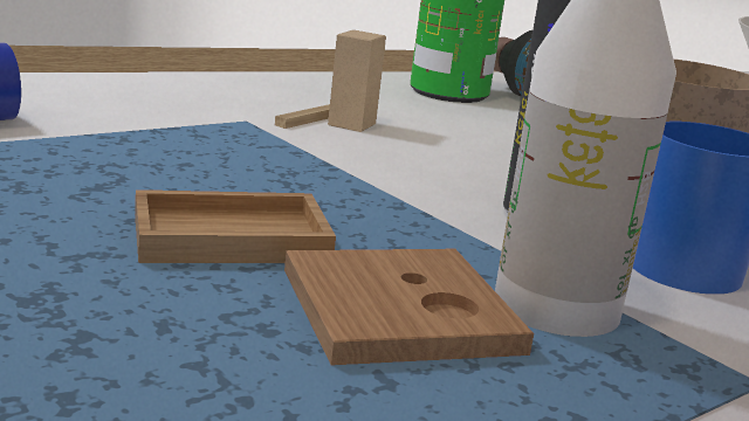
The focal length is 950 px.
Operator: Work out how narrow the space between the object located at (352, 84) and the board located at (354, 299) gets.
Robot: 9 in
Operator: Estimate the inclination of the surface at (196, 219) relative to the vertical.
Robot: 90°
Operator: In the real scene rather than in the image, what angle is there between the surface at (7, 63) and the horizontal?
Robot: 48°
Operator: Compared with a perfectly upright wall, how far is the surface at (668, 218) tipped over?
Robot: 1°
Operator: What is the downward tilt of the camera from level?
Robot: 20°
